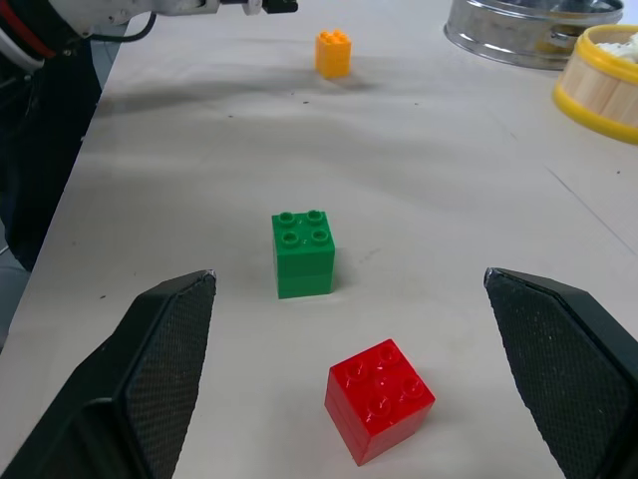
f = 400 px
The orange-yellow cube at x=332, y=53 appears at a camera distance of 0.411 meters.
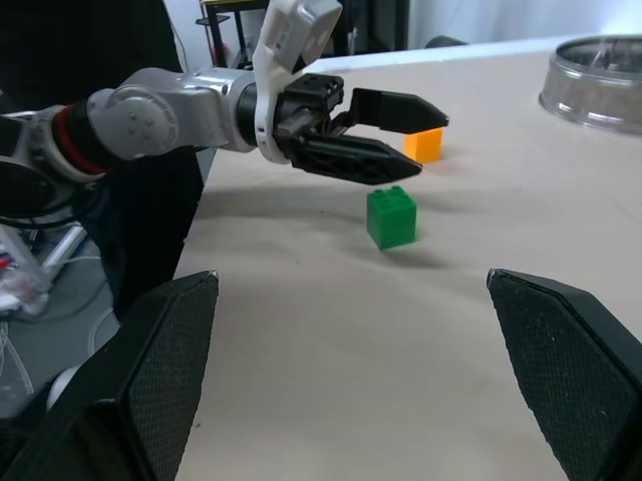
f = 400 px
The orange-yellow cube at x=423, y=145 appears at a camera distance of 0.408 meters.
